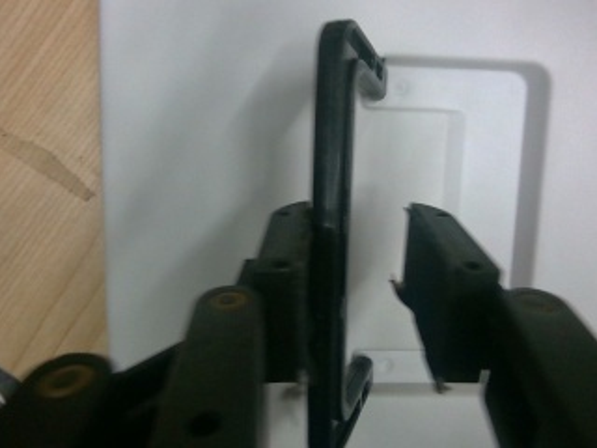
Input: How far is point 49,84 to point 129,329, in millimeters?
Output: 97 millimeters
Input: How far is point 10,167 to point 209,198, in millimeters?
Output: 86 millimeters
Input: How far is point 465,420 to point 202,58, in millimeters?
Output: 153 millimeters
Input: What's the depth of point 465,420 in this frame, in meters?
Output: 0.141 meters
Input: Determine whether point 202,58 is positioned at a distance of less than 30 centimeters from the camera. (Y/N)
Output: Y
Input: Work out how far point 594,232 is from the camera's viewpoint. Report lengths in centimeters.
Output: 13.0 centimeters
